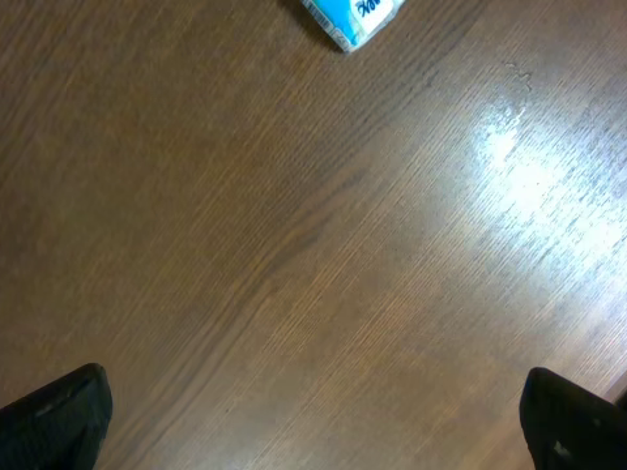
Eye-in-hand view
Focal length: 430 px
Question: Order the spot at 311,359 and the spot at 601,431 by distance to the camera: which is closest?
Answer: the spot at 601,431

Question: How far is the spot at 393,359 from the spot at 265,159 (millimeters)?
Answer: around 175 millimeters

Question: am i right that the spot at 393,359 is further from camera than the spot at 265,159
Answer: yes

Question: Camera distance of the spot at 89,409 (millimeters)?
Answer: around 87 millimeters

Question: If you measured from the camera, would the spot at 324,443 or the spot at 290,139 be closer?
Answer: the spot at 290,139

Question: distance the spot at 311,359 and the spot at 601,431
(in millimeters)
Answer: around 250 millimeters

